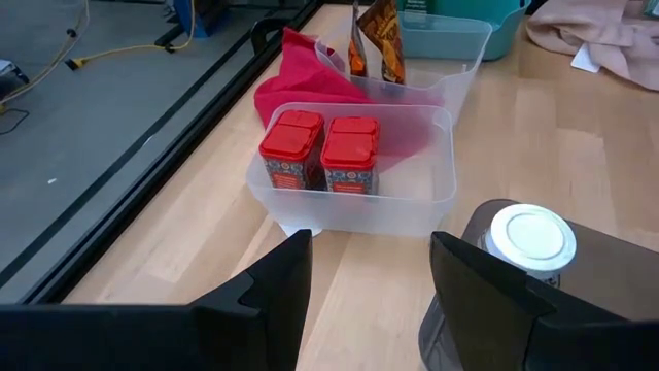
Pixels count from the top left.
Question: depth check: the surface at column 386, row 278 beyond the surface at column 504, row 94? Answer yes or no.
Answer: No.

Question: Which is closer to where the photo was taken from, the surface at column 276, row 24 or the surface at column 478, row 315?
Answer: The surface at column 478, row 315.

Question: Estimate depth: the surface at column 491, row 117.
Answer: 16.7 inches.

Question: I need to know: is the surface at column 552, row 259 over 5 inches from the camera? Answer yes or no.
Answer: Yes.

